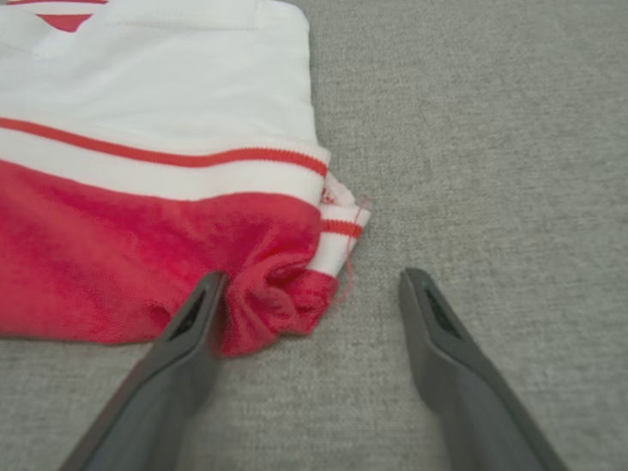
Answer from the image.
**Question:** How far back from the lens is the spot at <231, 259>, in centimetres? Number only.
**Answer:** 10.2

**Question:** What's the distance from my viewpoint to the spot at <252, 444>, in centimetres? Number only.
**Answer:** 8.2

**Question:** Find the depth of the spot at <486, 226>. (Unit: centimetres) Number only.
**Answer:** 10.7

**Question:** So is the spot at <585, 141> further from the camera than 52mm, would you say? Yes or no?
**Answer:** yes

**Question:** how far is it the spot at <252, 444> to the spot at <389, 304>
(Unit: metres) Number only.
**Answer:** 0.041

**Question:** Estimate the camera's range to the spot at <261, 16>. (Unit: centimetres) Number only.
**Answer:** 18.0

